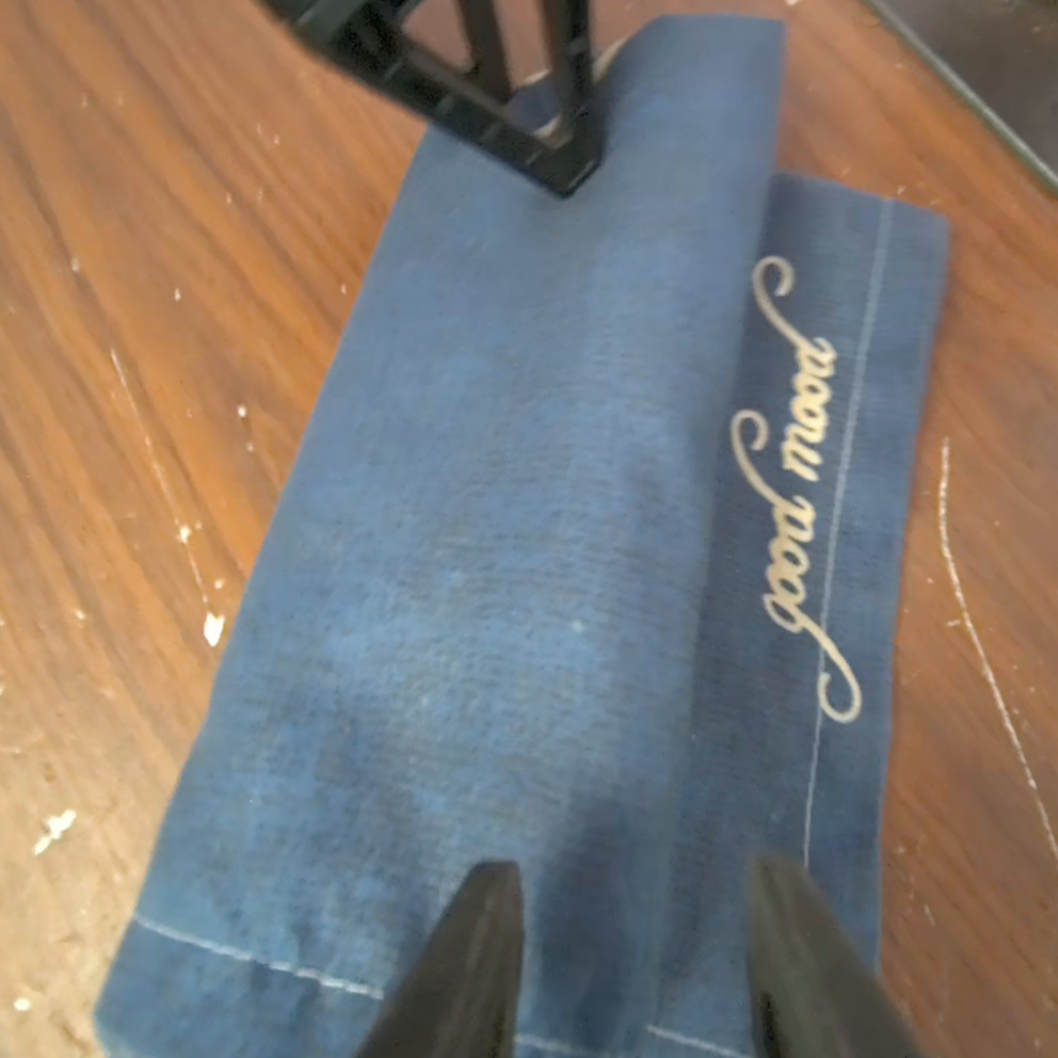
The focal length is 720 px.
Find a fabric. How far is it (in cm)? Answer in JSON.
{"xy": [561, 653], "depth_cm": 13.1}
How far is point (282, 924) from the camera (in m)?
0.13
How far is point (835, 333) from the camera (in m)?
0.21
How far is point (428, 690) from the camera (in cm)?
13.6
